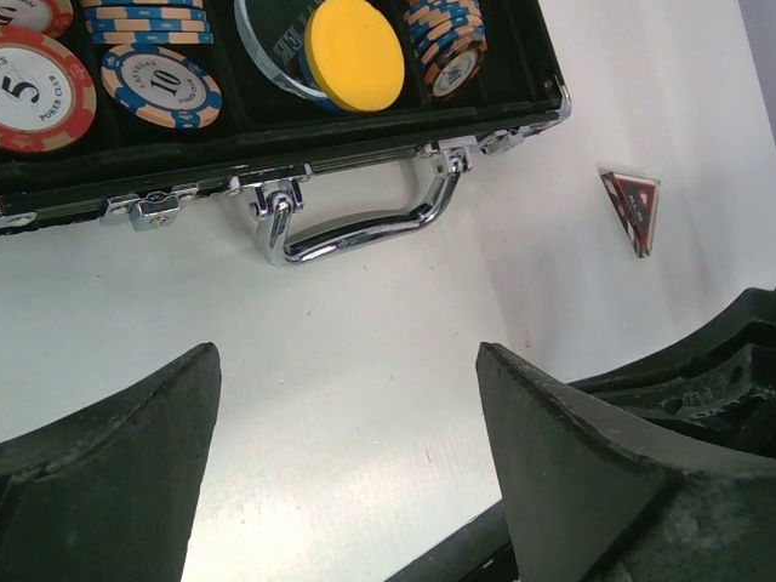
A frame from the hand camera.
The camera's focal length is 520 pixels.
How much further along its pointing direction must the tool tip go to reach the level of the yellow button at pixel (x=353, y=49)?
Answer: Around 13.9 cm
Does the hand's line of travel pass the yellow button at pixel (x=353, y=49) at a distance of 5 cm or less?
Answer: Yes
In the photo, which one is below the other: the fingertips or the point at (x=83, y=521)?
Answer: The point at (x=83, y=521)
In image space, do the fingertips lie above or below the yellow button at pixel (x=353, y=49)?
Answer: Below
